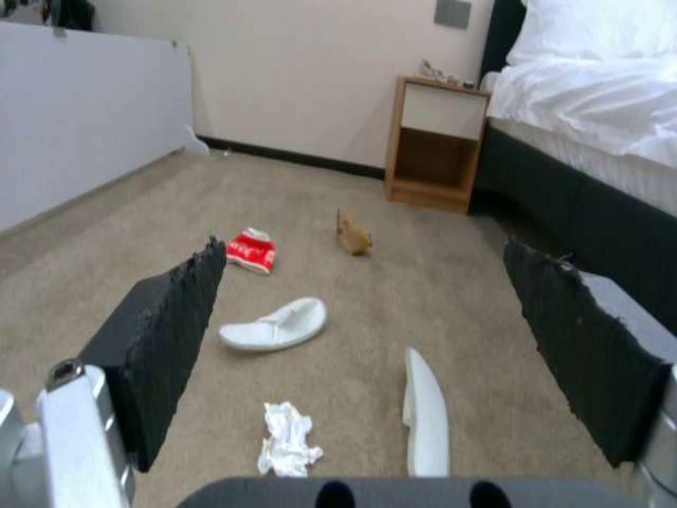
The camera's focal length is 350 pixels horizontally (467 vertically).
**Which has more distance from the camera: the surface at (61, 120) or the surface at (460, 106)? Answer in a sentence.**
Comparing how far the surface at (460, 106) and the surface at (61, 120) are from the camera, the farther is the surface at (460, 106).

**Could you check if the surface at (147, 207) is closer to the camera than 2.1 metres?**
Yes.

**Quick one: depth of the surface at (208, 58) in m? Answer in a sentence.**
Relative to the camera, the surface at (208, 58) sits at a depth of 1.87 metres.

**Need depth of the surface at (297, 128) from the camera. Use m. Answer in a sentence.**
Along the camera's viewing axis, the surface at (297, 128) is 1.94 metres out.

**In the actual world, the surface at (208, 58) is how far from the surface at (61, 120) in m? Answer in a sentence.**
The surface at (208, 58) and the surface at (61, 120) are 0.93 metres apart.

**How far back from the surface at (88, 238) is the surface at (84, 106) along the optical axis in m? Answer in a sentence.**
In this image, the surface at (84, 106) is behind the surface at (88, 238) by roughly 0.16 metres.

